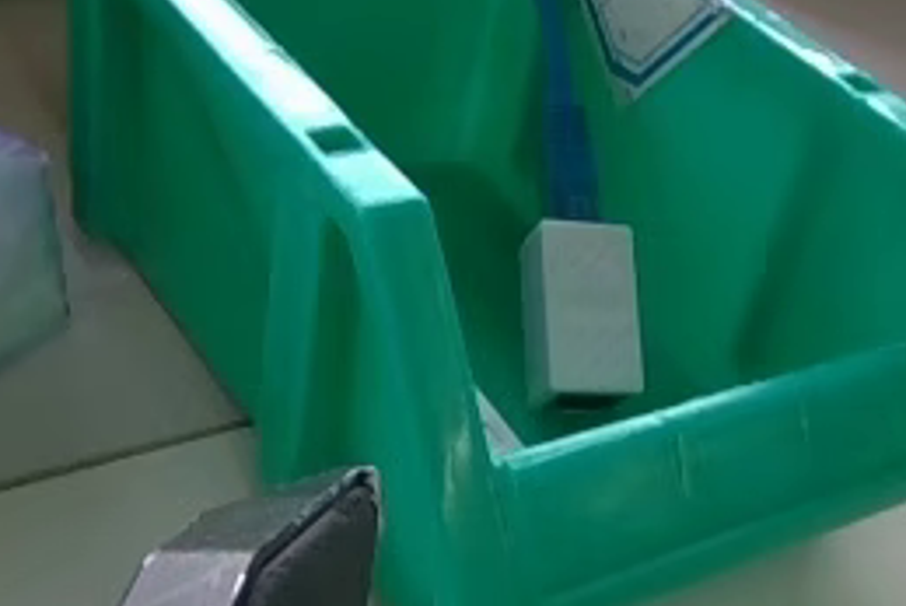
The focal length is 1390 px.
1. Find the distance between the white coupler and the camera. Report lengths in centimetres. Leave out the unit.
27.8
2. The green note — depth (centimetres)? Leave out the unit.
Not in the image
